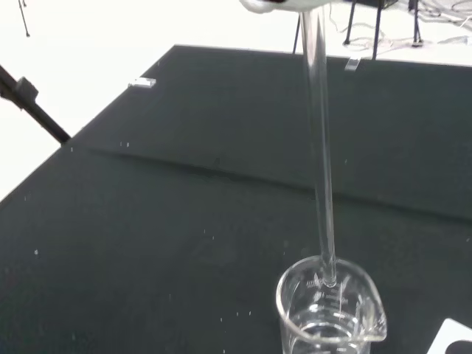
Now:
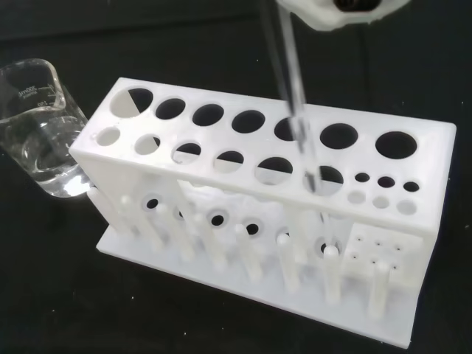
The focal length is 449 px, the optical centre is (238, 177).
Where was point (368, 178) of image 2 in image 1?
out of view
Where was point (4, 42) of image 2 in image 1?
[236, 177]
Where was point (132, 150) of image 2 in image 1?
out of view
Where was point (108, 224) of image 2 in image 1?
out of view
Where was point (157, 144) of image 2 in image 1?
out of view
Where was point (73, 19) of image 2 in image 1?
[309, 173]
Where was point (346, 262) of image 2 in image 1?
out of view
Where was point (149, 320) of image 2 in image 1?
out of view
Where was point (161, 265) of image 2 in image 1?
out of view
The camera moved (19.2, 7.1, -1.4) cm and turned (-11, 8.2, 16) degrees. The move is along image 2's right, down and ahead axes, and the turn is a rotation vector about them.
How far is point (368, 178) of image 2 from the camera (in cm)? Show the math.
Match in image 1: out of view, so can't triangulate
Depth by eye ≈ 24.9 cm
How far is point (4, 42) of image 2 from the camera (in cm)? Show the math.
Match in image 1: (236, 177)
Lens distortion: small
Corrected for the turn = (236, 177) rotated by (11, -8.2, -16) degrees = (159, 100)
Disparity in x = 159 − 4 = 155 px
Pixels from centre = 159 − 238 = -79 px
Depth = (focal length × move right − pixels from centre × move ahead) ÷ disparity = (449 × 19.2 − (-79) × (-1.4)) ÷ 155 = (8620.8 − 110.6) ÷ 155 = 8510.2 ÷ 155 = 54.9 cm
